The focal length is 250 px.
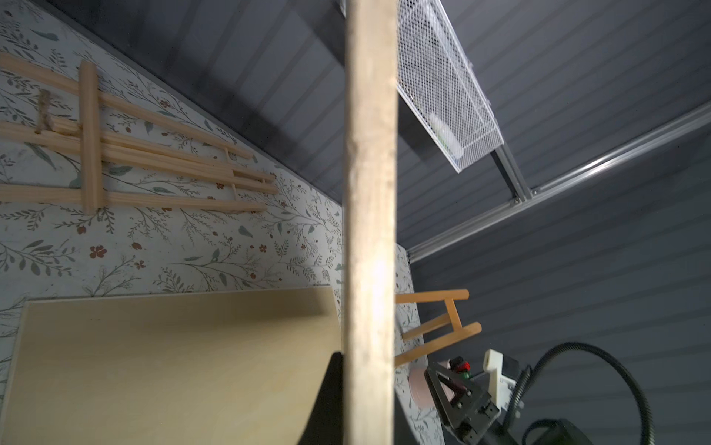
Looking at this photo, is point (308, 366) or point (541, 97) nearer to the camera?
point (308, 366)

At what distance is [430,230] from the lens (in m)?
0.957

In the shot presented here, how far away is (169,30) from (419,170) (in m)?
0.623

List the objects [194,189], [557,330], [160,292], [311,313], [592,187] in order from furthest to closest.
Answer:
[592,187], [557,330], [311,313], [194,189], [160,292]

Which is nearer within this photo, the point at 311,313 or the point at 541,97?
the point at 311,313

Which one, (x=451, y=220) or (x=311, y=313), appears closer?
(x=311, y=313)

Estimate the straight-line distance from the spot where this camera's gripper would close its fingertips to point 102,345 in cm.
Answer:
35.2

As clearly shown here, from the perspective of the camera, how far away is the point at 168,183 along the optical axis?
0.419 meters

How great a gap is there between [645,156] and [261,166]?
1.005 metres

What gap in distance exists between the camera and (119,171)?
37.2 cm

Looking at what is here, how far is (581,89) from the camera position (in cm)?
56.4

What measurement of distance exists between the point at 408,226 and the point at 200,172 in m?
0.687

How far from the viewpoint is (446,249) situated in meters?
0.960

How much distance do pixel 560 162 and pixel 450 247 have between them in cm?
41.2

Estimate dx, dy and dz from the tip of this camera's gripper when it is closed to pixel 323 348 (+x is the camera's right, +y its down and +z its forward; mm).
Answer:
(-64, 189, 410)

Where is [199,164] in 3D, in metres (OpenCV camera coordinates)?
(-0.287, -0.099, 0.457)

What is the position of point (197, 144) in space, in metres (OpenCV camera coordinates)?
(-0.312, -0.144, 0.493)

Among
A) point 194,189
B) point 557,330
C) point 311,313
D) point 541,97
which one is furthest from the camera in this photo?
point 557,330

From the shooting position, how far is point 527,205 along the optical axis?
2.654 feet

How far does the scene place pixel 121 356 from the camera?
0.290 meters

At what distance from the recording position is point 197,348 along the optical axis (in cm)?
34.8

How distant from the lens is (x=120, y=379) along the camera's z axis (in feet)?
0.924

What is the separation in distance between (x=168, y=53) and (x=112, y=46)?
97 millimetres

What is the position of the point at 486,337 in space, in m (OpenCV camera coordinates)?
(0.397, 0.327, 0.754)

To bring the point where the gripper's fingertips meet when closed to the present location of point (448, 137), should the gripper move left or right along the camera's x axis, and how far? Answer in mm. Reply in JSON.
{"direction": "right", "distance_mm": 200}

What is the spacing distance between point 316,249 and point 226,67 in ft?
1.346

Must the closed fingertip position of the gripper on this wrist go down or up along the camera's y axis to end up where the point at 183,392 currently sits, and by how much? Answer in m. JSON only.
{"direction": "down", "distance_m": 0.153}
